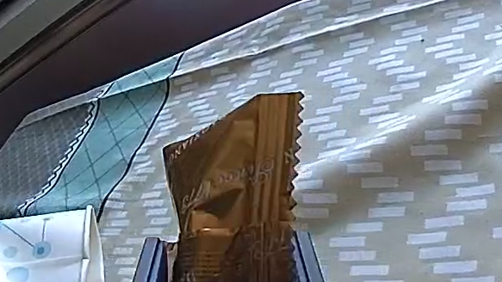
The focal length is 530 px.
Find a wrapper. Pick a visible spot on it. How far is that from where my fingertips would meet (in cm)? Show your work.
Where the fingertips would meet: at (227, 268), depth ≈ 12.9 cm
Wrapper: at (232, 216), depth ≈ 11.0 cm
Forward = object depth - fingertip depth = 11.0 - 12.9 = -1.9 cm
Right of the fingertips ≈ 0.1 cm
Down from the fingertips ≈ -1.7 cm
Total distance = sqrt(forward^2 + right^2 + down^2) = sqrt((-1.9)^2 + 0.1^2 + (-1.7)^2) = 2.6 cm
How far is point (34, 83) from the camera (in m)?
0.719
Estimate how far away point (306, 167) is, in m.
0.255
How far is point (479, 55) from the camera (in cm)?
24.4
